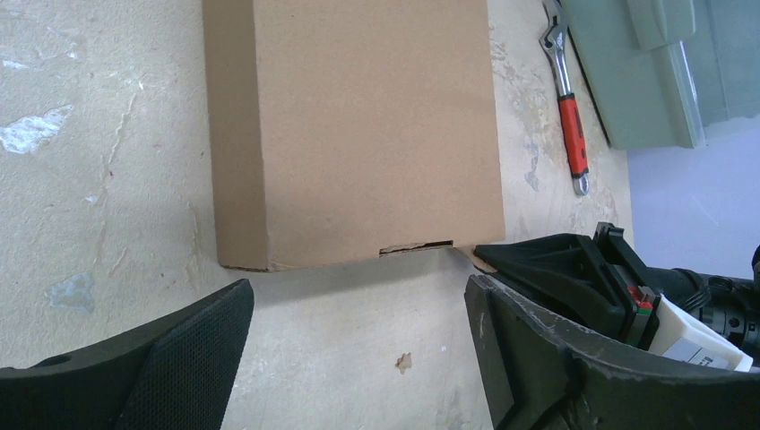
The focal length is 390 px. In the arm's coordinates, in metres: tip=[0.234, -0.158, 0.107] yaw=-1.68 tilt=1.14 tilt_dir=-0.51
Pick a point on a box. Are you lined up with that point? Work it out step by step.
Box: pixel (352, 111)
Where the gripper would land if lowered vertically: (259, 278)
Offset right in the image: about 0.018 m
Offset up in the image: about 0.085 m
Image right, in the arm's axes = (cos(yaw), sin(yaw)) = (cos(-1.68), sin(-1.68)) = (-0.109, -0.994)
Image up, in the arm's axes = (-sin(yaw), cos(yaw)) = (0.994, -0.109)
Move = offset right * image right + offset up * image up = 0.018 * (-0.109, -0.994) + 0.085 * (0.994, -0.109) = (0.083, -0.027) m
Target = tip + move = (0.234, -0.158) + (0.083, -0.027) = (0.317, -0.185) m
Distance to move = sqrt(0.083^2 + (-0.027)^2) = 0.087 m
Lined up (within 0.02 m)? 0.087 >= 0.02, so no
